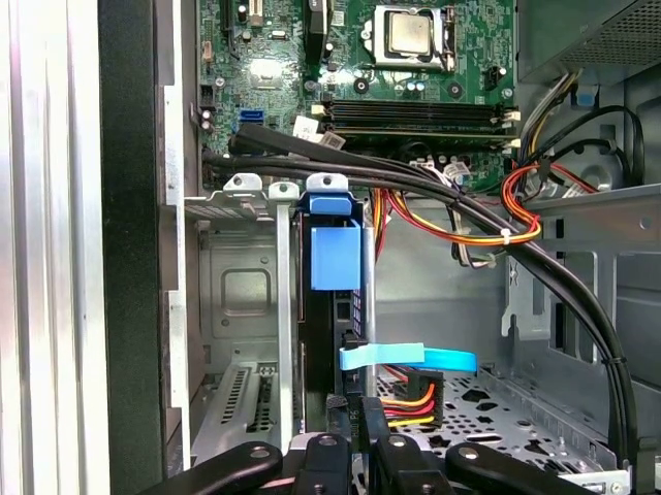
> If you measured from the camera, would the spot at pixel (348,167) or the disk at (325,310) be closer?
(A) the disk at (325,310) (B) the spot at pixel (348,167)
(A) the disk at (325,310)
> Find the depth of the spot at pixel (317,20).
(A) 9.6 inches (B) 4.9 inches (C) 1.3 inches (D) 2.5 inches
(A) 9.6 inches
> please estimate depth for the spot at pixel (88,459)
(A) 6.0 inches (B) 2.9 inches (C) 12.3 inches
(C) 12.3 inches
> Give me the depth of the spot at pixel (81,474).
(A) 12.4 inches (B) 6.9 inches
(A) 12.4 inches
> From the camera, how far is the spot at pixel (636,475)?
(A) 7.0 inches (B) 4.6 inches
(A) 7.0 inches
> How far back from the lens is the spot at pixel (500,56)?
(A) 12.8 inches (B) 19.4 inches (C) 44.3 inches (D) 29.3 inches
(A) 12.8 inches
> the camera and the spot at pixel (81,354) less than 8 inches apart?
(A) No (B) Yes
(A) No
